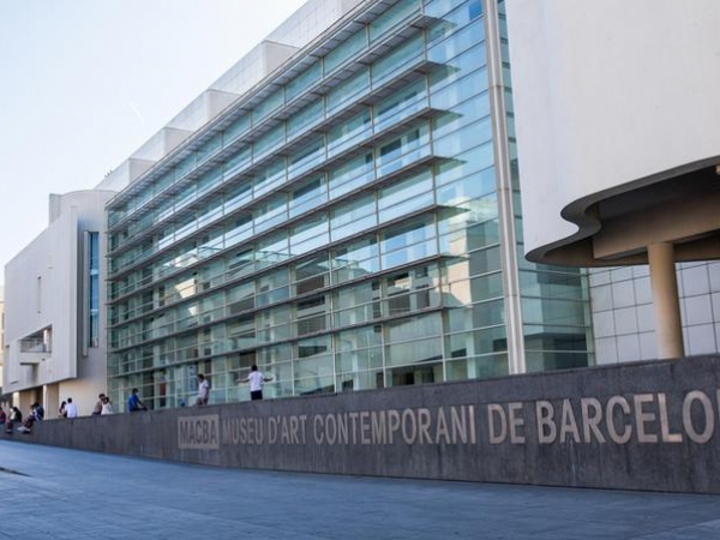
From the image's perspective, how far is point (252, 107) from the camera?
133 ft

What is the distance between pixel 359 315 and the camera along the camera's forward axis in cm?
3323

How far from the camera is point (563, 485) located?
1227 centimetres

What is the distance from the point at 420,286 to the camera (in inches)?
1191

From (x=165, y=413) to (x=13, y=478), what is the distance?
7.67m

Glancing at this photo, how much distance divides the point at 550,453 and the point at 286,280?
26278mm

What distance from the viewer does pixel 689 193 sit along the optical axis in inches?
660

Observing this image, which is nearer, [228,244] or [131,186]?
[228,244]

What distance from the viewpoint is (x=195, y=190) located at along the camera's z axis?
153 feet

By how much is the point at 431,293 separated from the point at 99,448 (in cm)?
1262

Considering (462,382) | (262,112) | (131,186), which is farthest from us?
(131,186)

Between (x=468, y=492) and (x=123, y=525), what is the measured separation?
471 cm

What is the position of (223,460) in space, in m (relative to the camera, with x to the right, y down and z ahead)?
(-3.33, 4.65, 22.01)

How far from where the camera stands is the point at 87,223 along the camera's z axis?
5849 cm

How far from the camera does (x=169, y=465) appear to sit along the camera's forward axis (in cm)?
2303

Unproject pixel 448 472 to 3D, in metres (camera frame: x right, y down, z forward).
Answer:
(1.40, 3.22, 14.46)

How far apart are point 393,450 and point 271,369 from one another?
23.2 m

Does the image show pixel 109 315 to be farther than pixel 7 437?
Yes

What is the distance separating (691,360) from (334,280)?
24455mm

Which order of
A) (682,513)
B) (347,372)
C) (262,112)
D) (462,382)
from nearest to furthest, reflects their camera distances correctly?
(682,513) → (462,382) → (347,372) → (262,112)

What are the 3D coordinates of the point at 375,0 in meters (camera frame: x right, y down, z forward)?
(0.52, -9.35, 31.40)

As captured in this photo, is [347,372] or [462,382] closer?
[462,382]

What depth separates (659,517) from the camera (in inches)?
347
